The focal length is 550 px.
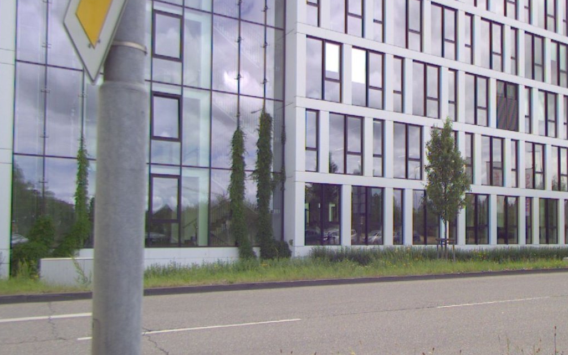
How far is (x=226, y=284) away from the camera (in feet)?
37.4

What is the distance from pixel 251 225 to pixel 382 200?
7.13 metres

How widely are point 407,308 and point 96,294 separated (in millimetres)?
5669

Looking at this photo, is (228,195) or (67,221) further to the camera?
(228,195)

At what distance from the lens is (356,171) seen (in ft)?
92.5

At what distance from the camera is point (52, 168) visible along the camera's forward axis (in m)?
25.7

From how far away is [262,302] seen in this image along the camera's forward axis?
9508 mm

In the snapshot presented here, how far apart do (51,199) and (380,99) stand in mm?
16552

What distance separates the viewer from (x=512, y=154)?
3409 cm

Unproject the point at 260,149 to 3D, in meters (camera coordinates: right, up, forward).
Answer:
(-1.08, 1.29, 26.99)

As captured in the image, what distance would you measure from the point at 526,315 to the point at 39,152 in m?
20.1

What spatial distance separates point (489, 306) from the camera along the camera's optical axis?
8.98 metres

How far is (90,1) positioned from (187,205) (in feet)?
89.3

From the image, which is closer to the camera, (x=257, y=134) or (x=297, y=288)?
(x=297, y=288)

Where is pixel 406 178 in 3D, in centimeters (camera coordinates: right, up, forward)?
(677, -4, 2959)

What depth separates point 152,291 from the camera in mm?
10726

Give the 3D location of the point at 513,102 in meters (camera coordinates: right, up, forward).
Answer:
(14.84, 4.70, 34.10)

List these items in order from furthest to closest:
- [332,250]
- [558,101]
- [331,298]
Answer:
[558,101], [332,250], [331,298]

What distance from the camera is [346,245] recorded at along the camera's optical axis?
26771 mm

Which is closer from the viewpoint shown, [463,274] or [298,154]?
[463,274]

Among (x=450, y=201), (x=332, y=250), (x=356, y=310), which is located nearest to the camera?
(x=356, y=310)

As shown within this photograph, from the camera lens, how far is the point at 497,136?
110 ft

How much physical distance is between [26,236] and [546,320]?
66.0ft
